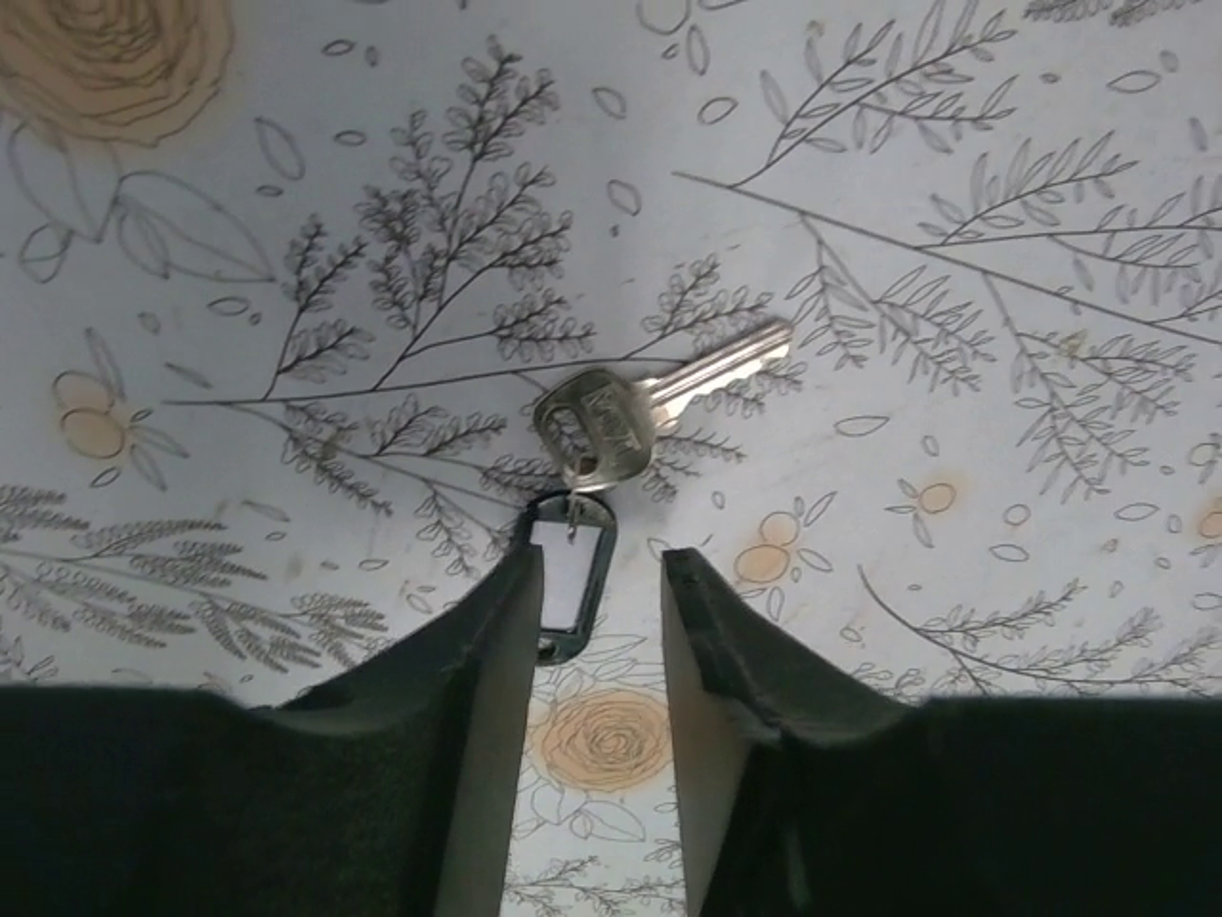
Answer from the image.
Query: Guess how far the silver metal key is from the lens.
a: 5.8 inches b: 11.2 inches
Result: a: 5.8 inches
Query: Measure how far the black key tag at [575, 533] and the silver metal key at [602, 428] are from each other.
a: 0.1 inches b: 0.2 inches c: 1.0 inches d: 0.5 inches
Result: c: 1.0 inches
